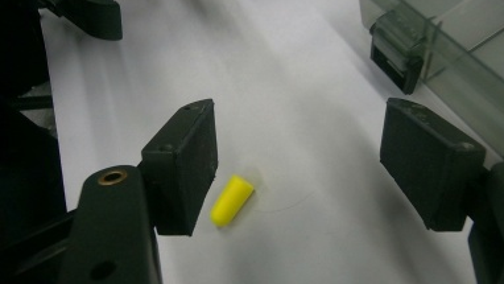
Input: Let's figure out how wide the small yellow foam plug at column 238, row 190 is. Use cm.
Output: That'd be about 1.0 cm.
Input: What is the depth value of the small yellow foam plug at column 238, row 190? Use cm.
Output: About 13.2 cm from the camera.
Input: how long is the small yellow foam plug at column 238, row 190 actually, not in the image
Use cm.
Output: Approximately 2.4 cm.
